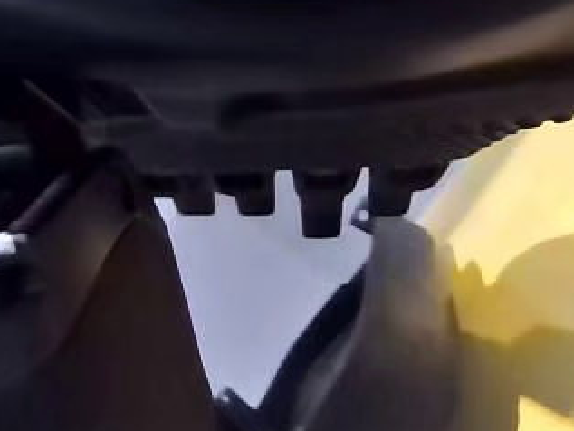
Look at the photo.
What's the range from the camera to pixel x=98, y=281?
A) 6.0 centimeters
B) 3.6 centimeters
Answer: A) 6.0 centimeters
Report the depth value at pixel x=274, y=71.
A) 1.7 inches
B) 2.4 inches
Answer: B) 2.4 inches
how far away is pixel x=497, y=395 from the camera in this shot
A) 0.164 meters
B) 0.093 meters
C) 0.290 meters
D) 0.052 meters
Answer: A) 0.164 meters
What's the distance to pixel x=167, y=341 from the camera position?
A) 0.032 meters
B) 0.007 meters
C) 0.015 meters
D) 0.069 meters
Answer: D) 0.069 meters
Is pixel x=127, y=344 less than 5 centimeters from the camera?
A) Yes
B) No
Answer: B) No
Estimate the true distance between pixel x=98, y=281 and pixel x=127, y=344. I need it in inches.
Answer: 0.4 inches.
